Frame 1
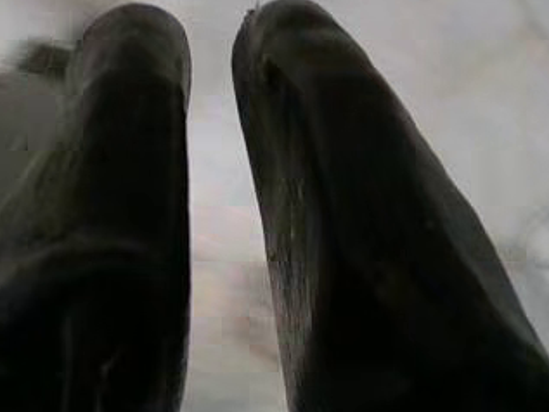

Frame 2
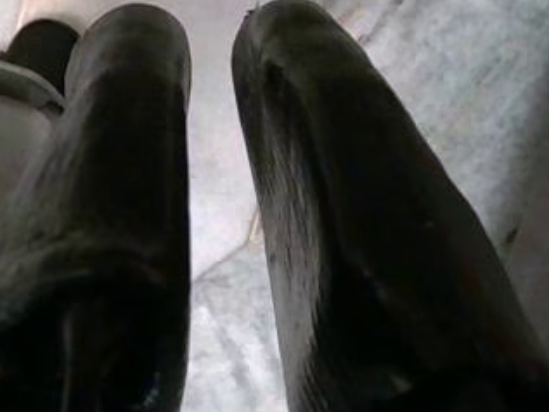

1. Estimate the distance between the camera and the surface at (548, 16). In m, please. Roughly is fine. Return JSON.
{"result_m": 0.67}
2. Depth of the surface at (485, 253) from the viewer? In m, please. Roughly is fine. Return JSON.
{"result_m": 0.07}
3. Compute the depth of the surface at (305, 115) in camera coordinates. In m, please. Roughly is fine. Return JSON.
{"result_m": 0.07}
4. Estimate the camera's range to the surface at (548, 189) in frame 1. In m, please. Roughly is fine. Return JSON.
{"result_m": 0.75}
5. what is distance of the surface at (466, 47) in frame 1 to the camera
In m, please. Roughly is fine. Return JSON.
{"result_m": 0.67}
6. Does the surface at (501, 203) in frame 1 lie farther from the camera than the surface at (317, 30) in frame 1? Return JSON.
{"result": true}
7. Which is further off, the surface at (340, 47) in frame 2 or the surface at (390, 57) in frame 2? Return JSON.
{"result": "surface at (390, 57) in frame 2"}
